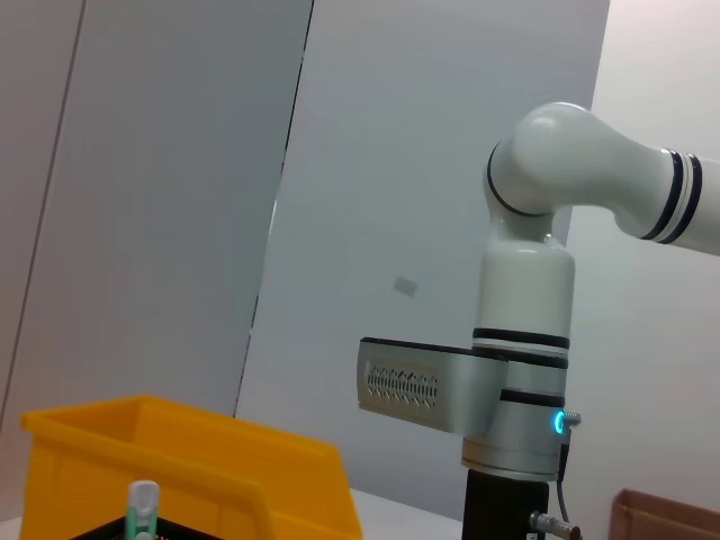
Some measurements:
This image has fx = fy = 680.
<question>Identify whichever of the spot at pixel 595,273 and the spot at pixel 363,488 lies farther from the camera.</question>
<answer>the spot at pixel 595,273</answer>
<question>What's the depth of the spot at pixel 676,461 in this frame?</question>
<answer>97.2 inches</answer>
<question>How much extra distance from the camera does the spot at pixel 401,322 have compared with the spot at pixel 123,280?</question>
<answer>10.0 inches</answer>
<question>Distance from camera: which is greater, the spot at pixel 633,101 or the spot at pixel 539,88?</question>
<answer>the spot at pixel 633,101</answer>
